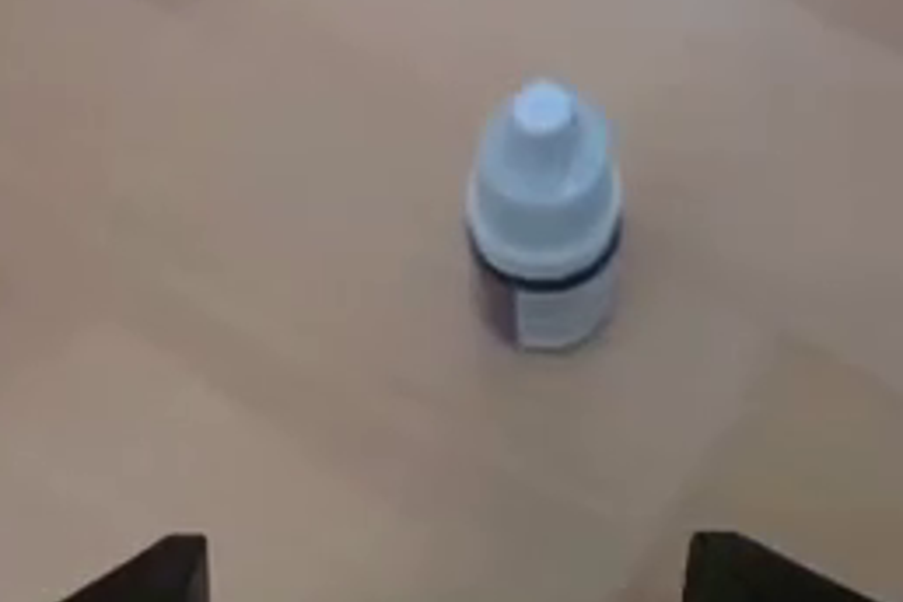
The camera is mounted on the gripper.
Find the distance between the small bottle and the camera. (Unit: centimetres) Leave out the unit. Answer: 12.2
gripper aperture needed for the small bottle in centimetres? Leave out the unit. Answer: 1.8
